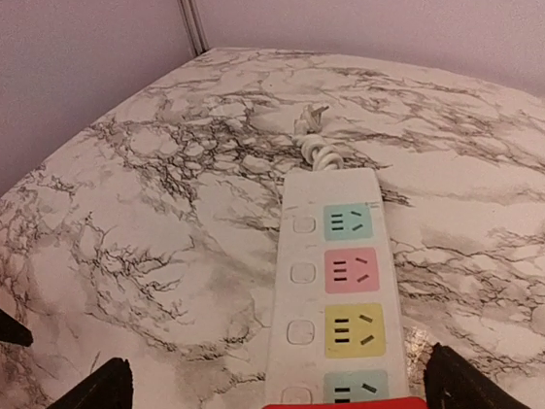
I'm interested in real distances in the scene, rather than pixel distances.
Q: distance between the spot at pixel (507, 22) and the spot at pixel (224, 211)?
48.6 cm
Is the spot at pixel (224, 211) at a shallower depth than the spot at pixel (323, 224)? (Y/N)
N
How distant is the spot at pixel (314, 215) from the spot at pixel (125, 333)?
17.3 cm
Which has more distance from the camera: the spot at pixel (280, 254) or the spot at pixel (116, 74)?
the spot at pixel (116, 74)
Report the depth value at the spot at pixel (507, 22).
36.4 cm
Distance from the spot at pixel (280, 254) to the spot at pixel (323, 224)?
3.8 cm
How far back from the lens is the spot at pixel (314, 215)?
24.6 cm
